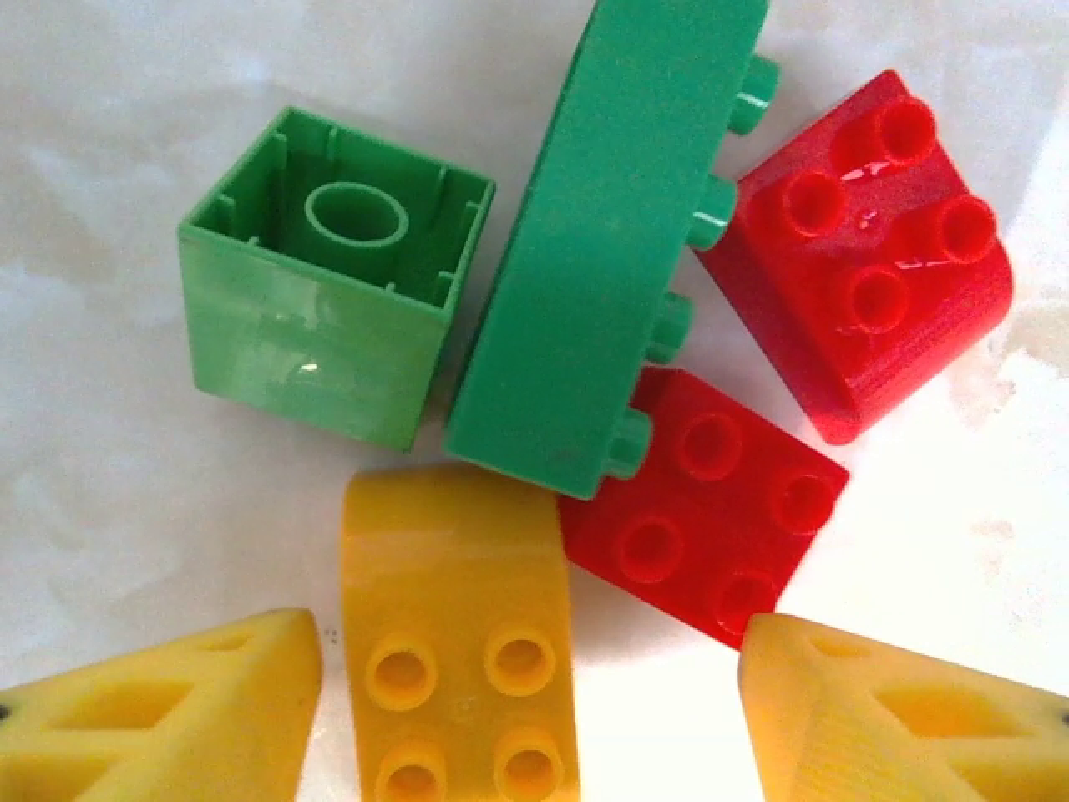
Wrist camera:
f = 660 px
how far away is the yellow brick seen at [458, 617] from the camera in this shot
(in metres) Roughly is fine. 0.09 metres.
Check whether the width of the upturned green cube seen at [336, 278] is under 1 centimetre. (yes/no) No.
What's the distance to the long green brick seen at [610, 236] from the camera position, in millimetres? 76 millimetres.
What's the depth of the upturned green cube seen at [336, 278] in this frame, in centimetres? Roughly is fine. 7 centimetres.
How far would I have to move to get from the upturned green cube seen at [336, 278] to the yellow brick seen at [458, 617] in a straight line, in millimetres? 48 millimetres.
